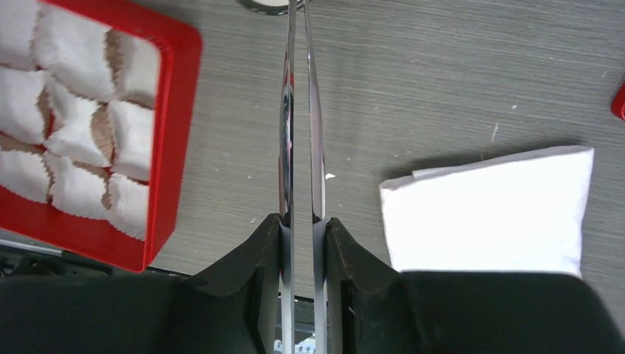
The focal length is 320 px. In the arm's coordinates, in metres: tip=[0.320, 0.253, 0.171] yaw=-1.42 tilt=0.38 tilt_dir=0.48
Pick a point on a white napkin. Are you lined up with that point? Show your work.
White napkin: at (487, 215)
Spot straight below the gripper: (327, 113)
Gap right in the image: about 0.155 m
Gap up in the image: about -0.085 m
Image right, in the arm's axes = (cos(yaw), sin(yaw)) = (cos(-1.42), sin(-1.42)) = (0.150, -0.989)
Image up, in the arm's axes = (-sin(yaw), cos(yaw)) = (0.989, 0.150)
Move = gap right * image right + gap up * image up = 0.155 * (0.150, -0.989) + (-0.085) * (0.989, 0.150) = (-0.061, -0.166) m
Target = tip + move = (0.320, 0.253) + (-0.061, -0.166) = (0.259, 0.087) m
Length of the move = sqrt((-0.061)^2 + (-0.166)^2) = 0.177 m
Lined up (within 0.02 m)? 0.177 >= 0.02, so no
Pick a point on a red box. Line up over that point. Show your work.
Red box: at (85, 236)
Spot straight below the gripper: (327, 113)
Gap right in the image: about -0.263 m
Gap up in the image: about -0.139 m
Image right, in the arm's axes = (cos(yaw), sin(yaw)) = (cos(-1.42), sin(-1.42)) = (0.150, -0.989)
Image up, in the arm's axes = (-sin(yaw), cos(yaw)) = (0.989, 0.150)
Move = gap right * image right + gap up * image up = -0.263 * (0.150, -0.989) + (-0.139) * (0.989, 0.150) = (-0.177, 0.239) m
Target = tip + move = (0.320, 0.253) + (-0.177, 0.239) = (0.143, 0.492) m
Length of the move = sqrt((-0.177)^2 + 0.239^2) = 0.297 m
Lined up already (within 0.02 m)? 0.297 >= 0.02, so no
